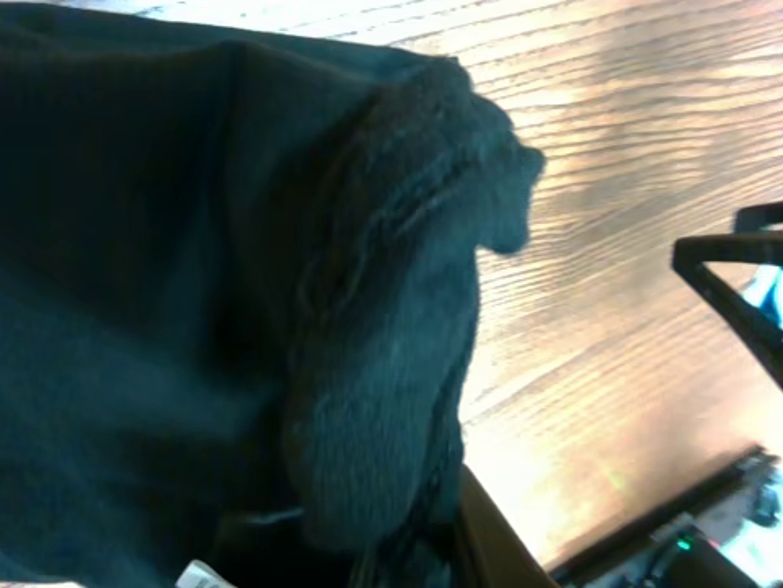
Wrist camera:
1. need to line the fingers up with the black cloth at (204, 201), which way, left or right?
Left
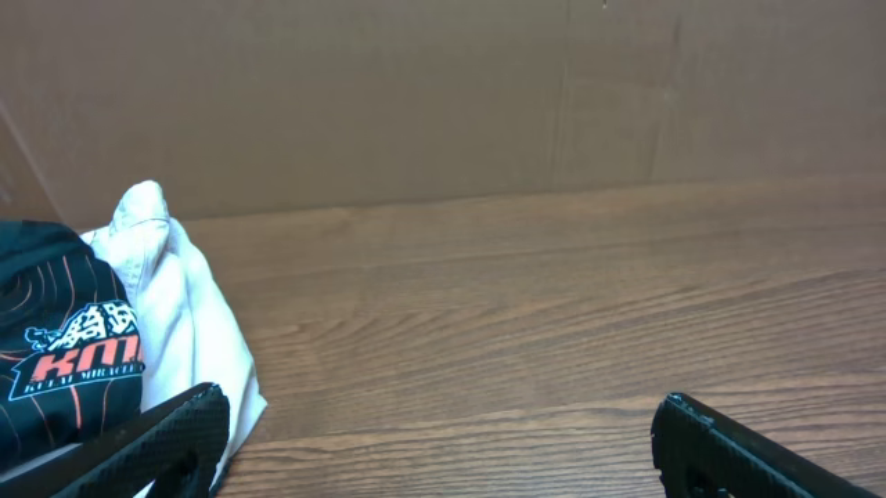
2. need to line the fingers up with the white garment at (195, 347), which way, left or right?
Left
